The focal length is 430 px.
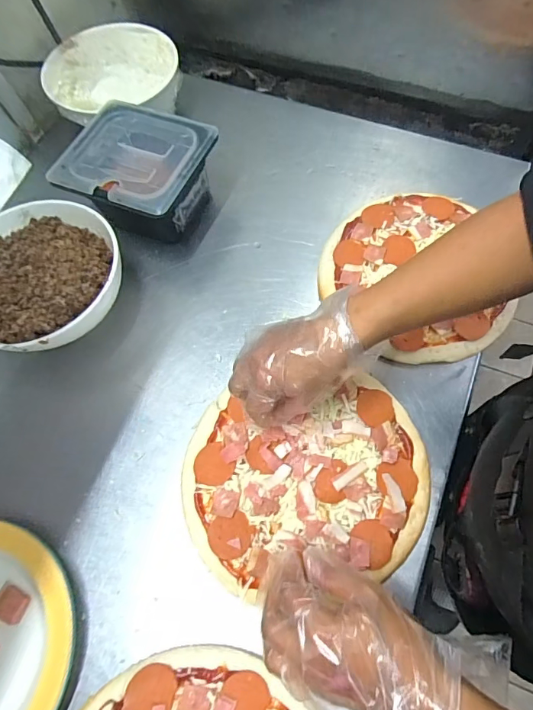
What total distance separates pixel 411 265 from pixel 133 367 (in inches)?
14.35

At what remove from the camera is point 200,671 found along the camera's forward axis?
0.428 metres

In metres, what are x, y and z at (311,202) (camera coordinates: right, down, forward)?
(0.074, -0.232, 0.638)

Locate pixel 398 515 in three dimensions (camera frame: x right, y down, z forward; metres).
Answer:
(0.141, 0.165, 0.438)

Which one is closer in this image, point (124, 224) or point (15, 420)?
point (15, 420)

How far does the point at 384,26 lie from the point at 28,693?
908 mm

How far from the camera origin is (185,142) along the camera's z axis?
0.580m

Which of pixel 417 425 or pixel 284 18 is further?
pixel 284 18

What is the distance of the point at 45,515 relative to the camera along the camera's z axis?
513 millimetres

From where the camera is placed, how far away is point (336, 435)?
1.552 ft

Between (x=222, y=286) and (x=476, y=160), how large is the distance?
444 mm

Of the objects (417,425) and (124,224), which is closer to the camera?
(417,425)

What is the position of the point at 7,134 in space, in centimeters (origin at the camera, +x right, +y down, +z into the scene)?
(-39.4, -34.7, 71.8)

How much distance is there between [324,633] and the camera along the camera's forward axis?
1.002 ft

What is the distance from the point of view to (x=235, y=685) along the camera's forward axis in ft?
1.368

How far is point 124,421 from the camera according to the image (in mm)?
548

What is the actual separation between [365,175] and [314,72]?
229 mm

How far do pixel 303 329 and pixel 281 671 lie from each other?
0.275 metres

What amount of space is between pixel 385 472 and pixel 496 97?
1.996 feet

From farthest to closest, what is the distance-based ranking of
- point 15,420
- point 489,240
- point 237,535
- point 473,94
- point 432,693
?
point 473,94, point 15,420, point 237,535, point 489,240, point 432,693

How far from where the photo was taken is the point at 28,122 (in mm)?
736

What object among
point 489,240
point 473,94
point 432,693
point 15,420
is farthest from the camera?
point 473,94

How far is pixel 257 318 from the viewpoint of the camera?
576 millimetres
